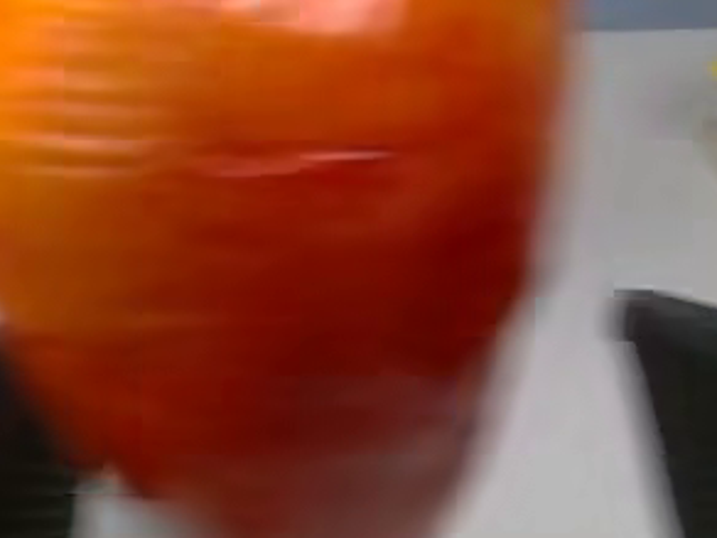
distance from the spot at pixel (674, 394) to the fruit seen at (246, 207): 5 centimetres
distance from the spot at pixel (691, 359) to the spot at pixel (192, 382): 5 centimetres
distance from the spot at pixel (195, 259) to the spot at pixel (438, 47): 2 centimetres
